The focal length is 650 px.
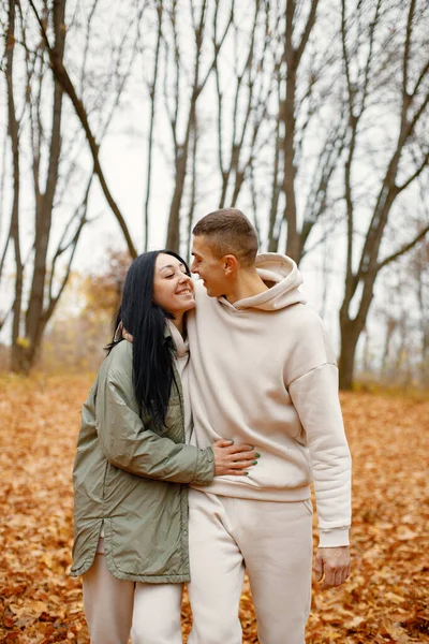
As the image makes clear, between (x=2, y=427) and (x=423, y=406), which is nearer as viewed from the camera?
(x=2, y=427)

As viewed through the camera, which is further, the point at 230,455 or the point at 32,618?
the point at 32,618

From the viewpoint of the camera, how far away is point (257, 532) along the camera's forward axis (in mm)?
2711

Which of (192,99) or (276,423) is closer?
(276,423)

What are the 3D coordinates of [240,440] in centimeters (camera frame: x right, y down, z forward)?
(11, 52, 283)

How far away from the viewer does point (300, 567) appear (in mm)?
2750

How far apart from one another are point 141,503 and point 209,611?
0.50 meters

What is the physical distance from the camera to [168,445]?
2.68m

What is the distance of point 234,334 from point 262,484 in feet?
2.14

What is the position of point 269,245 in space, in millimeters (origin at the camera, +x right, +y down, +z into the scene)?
(1333, -1851, 15664)

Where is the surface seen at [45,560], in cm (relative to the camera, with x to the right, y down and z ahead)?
(-133, 188, 510)

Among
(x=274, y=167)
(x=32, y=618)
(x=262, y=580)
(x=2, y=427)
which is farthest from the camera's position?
(x=274, y=167)

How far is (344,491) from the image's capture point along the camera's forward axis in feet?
8.79

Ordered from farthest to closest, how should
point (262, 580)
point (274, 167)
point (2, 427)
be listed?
point (274, 167), point (2, 427), point (262, 580)

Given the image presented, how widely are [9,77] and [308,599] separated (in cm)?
544

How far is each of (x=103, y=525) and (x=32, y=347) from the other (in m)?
13.3

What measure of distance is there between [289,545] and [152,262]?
4.46 feet

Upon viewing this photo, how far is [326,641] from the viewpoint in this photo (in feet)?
13.1

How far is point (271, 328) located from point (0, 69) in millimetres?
3242

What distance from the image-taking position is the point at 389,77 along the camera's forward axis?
14.0 metres

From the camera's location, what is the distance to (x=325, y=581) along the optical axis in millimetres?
2670

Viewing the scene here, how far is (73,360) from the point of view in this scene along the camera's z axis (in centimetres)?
2945

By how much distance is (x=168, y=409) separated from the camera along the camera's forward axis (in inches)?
109
